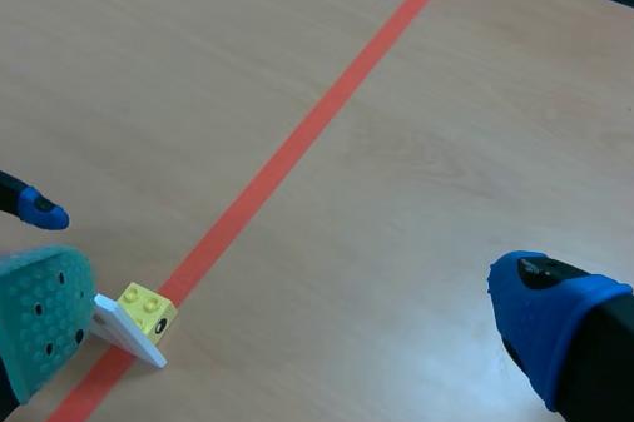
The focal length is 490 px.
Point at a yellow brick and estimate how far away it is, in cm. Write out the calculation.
Pixel: (150, 309)
Edges: (124, 291), (168, 327)
Span in the image = √((168 − 124)² + (327 − 291)²) = 57 px
Physical span ≈ 3.7 cm
Depth = focal length × physical span / span in the image = 490 × 3.7 / 57 = 31.8 cm
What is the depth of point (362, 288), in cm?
34.8
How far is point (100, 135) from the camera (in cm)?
40.5
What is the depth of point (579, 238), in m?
0.373
